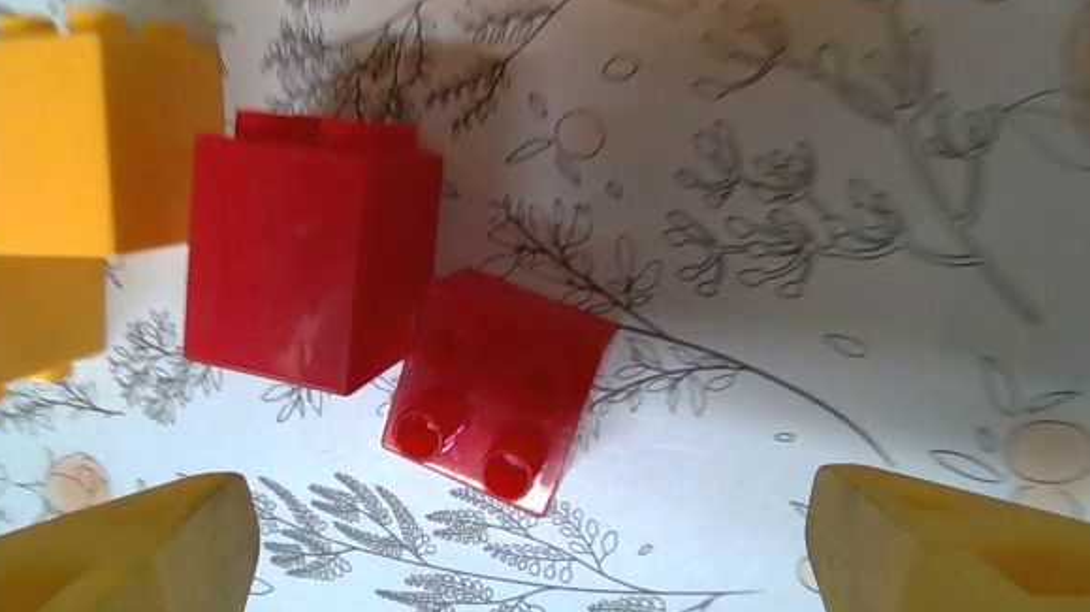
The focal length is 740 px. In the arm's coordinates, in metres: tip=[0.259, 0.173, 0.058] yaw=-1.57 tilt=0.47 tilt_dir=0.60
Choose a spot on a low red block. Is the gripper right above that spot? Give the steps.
Low red block: pixel (499, 379)
Where the gripper would land: (576, 433)
Error right in the image ≈ -0.012 m
Error up in the image ≈ 0.009 m
Image right, in the arm's axes = (cos(yaw), sin(yaw)) = (cos(-1.57), sin(-1.57)) = (0.001, -1.000)
Image up, in the arm's axes = (-sin(yaw), cos(yaw)) = (1.000, 0.001)
Move = error right · image right + error up · image up = -0.012 · (0.001, -1.000) + 0.009 · (1.000, 0.001) = (0.009, 0.012) m
Target = tip + move = (0.259, 0.173) + (0.009, 0.012) = (0.268, 0.185) m
Distance to move = √(0.009² + 0.012²) = 0.015 m
Lined up (within 0.02 m)? 0.015 < 0.02, so yes
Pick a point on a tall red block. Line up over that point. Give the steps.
Tall red block: pixel (307, 260)
Where the gripper would land: (576, 433)
Error right in the image ≈ -0.039 m
Error up in the image ≈ 0.030 m
Image right, in the arm's axes = (cos(yaw), sin(yaw)) = (cos(-1.57), sin(-1.57)) = (0.001, -1.000)
Image up, in the arm's axes = (-sin(yaw), cos(yaw)) = (1.000, 0.001)
Move = error right · image right + error up · image up = -0.039 · (0.001, -1.000) + 0.030 · (1.000, 0.001) = (0.030, 0.039) m
Target = tip + move = (0.259, 0.173) + (0.030, 0.039) = (0.289, 0.212) m
Distance to move = √(0.030² + 0.039²) = 0.049 m
Already lined up (within 0.02 m)? 0.049 ≥ 0.02, so no
